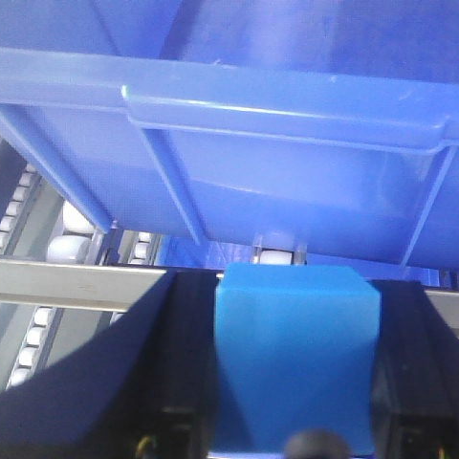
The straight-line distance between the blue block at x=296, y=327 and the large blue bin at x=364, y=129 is 101 mm.
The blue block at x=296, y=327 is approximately 31 mm in width.
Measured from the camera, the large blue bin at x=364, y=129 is 175 mm away.
